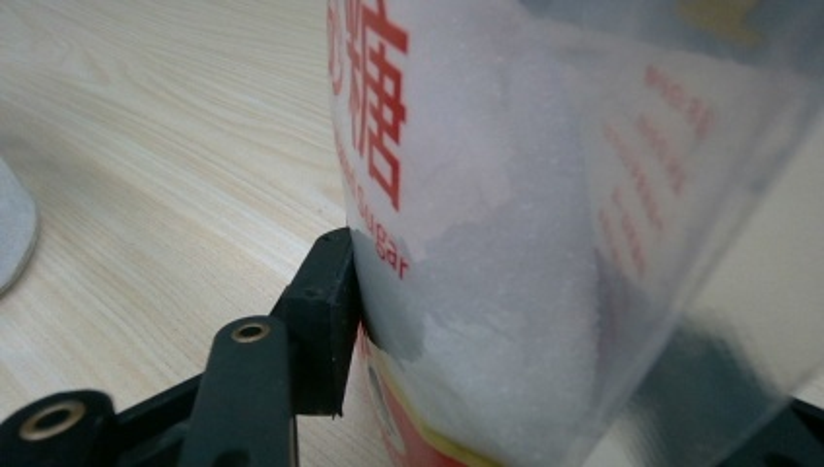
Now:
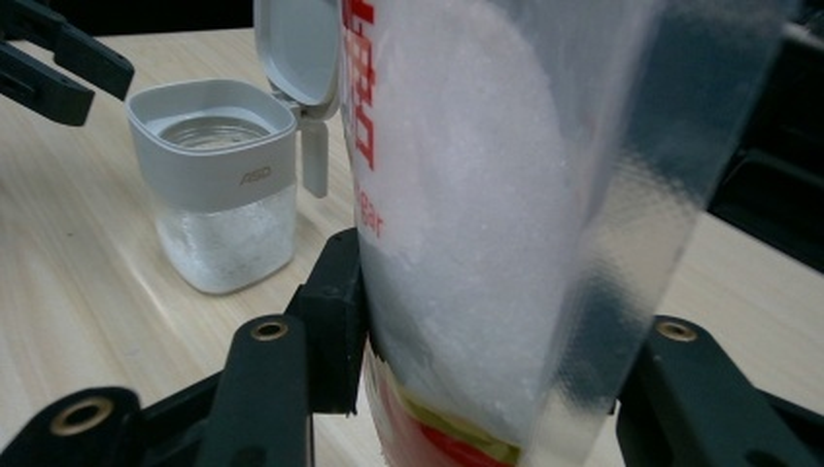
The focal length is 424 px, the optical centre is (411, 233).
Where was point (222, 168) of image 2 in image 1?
out of view
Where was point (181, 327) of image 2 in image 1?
out of view
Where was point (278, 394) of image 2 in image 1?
on the gripper
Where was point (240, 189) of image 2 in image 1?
out of view
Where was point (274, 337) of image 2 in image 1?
on the gripper
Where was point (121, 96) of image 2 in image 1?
out of view
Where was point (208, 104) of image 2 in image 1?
out of view
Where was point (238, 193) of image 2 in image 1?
out of view
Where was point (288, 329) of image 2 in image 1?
on the gripper
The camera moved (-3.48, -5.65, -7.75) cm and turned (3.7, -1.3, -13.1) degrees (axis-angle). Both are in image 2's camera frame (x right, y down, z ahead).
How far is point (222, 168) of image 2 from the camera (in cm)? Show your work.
In image 1: out of view, so can't triangulate
Depth by eye ≈ 20.3 cm
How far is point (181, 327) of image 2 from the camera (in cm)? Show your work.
In image 1: out of view, so can't triangulate
Depth by eye ≈ 23.8 cm
